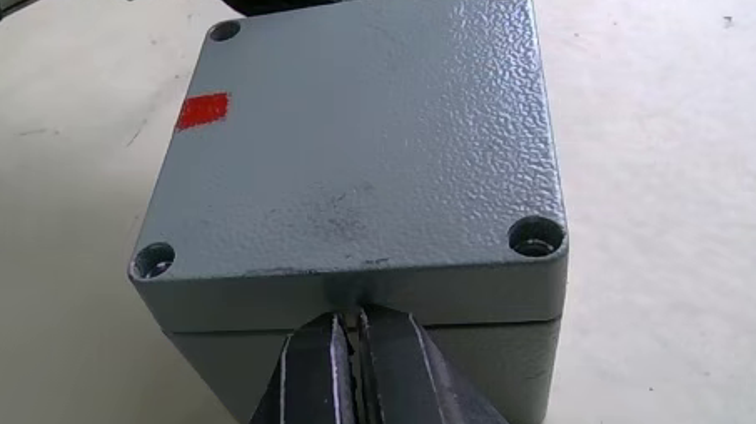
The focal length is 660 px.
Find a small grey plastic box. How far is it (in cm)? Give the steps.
Position in the image: (361, 157)
Endpoints: (152, 196), (561, 204)
Apparent span = √((561 - 152)² + (204 - 196)²) = 409 px
True span ≈ 6.7 cm
Distance = focal length × true span / apparent span = 660 × 6.7 / 409 = 10.8 cm
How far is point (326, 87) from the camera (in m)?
0.12
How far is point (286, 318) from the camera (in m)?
0.11
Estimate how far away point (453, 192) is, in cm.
9.8
